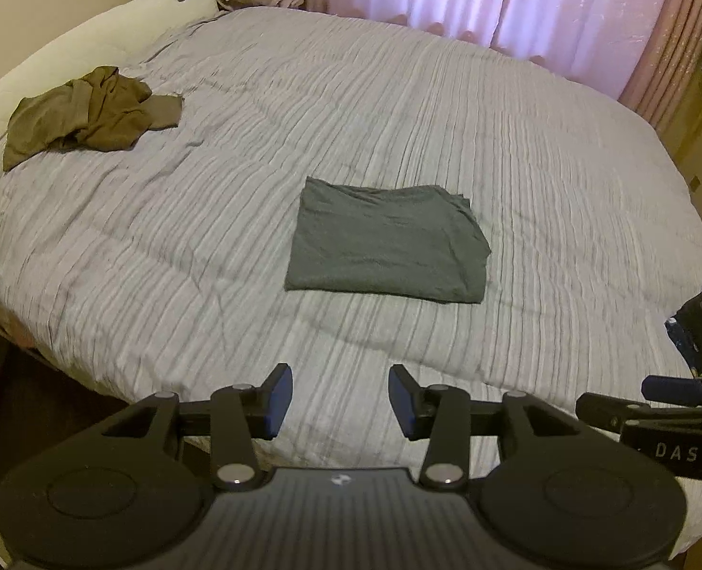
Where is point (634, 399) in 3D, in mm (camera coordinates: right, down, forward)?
(466, 187, 420)

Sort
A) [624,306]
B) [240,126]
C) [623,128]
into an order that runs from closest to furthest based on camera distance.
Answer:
[624,306]
[240,126]
[623,128]

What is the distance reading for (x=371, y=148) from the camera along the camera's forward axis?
65.8 centimetres

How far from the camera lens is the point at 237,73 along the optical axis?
808 millimetres

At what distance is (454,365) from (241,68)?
36.21 inches

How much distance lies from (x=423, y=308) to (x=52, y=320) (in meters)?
0.573

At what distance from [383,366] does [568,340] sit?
11.84 inches

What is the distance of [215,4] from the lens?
116.4 cm

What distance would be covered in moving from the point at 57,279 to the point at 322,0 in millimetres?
1771

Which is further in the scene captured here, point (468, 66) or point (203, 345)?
point (468, 66)

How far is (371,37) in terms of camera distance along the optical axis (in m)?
1.008

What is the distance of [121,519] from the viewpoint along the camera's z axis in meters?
0.040

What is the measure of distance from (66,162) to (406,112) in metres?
0.757

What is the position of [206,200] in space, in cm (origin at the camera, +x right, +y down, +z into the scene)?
(-24.4, -14.4, 55.4)

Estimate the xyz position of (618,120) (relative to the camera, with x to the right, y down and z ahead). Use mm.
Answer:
(949, -583, 880)

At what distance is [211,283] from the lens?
0.472m

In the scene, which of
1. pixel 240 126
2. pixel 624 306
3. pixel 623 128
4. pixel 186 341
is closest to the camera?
pixel 186 341

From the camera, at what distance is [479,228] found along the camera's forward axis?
55.3 centimetres

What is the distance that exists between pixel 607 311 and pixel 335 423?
0.504 metres

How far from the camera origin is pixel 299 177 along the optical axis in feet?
1.966

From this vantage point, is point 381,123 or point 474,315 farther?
point 381,123

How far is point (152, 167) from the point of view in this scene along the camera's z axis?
57.7 cm

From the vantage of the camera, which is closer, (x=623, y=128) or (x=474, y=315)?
(x=474, y=315)
